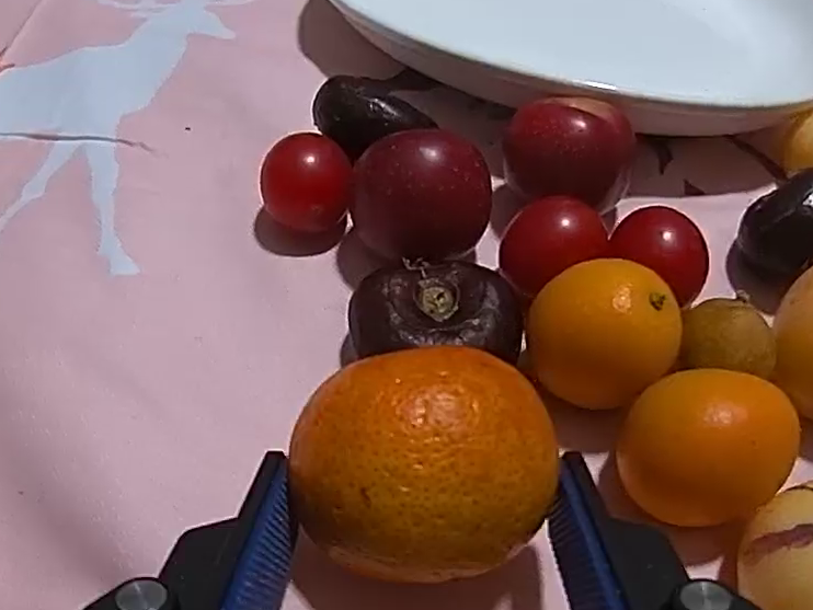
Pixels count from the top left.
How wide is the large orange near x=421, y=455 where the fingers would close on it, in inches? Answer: 1.7 in.
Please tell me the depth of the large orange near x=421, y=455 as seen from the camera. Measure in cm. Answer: 9.8 cm.
